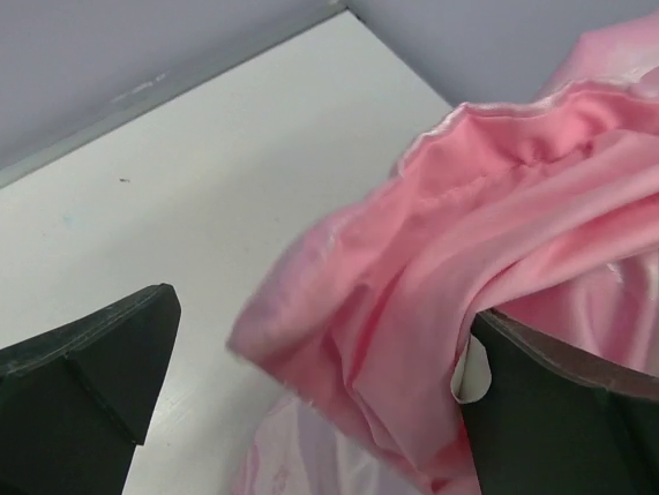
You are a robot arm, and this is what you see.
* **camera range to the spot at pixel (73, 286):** 50.2 cm
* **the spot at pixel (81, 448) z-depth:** 9.6 cm
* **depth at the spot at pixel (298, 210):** 64.7 cm
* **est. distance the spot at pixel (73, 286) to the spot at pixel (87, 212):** 9.5 cm
